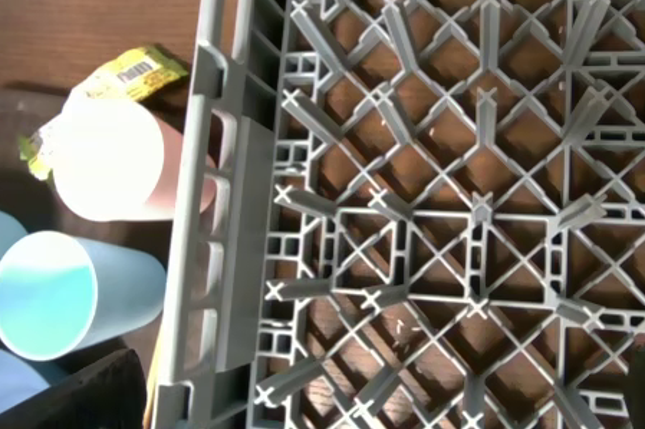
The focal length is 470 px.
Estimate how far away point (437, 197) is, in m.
0.317
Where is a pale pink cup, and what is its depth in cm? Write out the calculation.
Position in the image: (117, 147)
Opposite edges: (115, 219), (119, 99)
Size in the image = √((119 - 115)² + (219 - 99)²) = 120 px
Physical size ≈ 7.5 cm
Depth = focal length × physical size / size in the image = 470 × 7.5 / 120 = 29.4 cm
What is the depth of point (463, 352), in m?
0.308
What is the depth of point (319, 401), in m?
0.325
